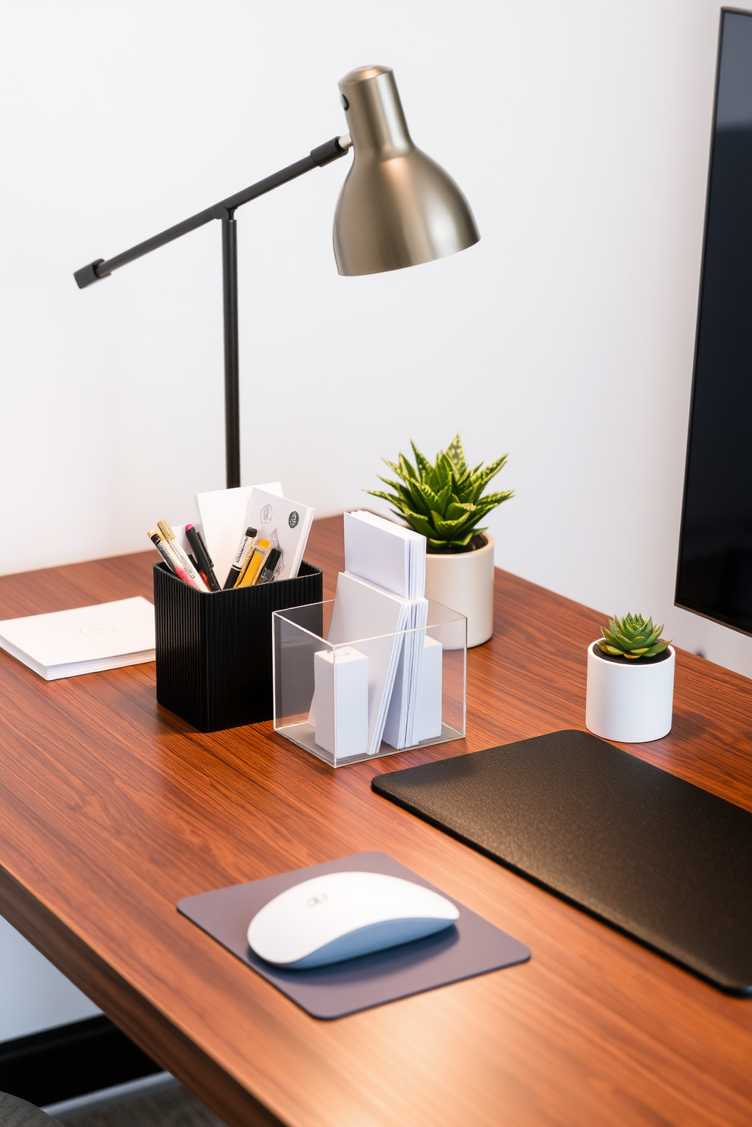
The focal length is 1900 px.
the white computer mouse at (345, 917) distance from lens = 3 ft
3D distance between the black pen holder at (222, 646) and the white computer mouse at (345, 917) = 1 ft
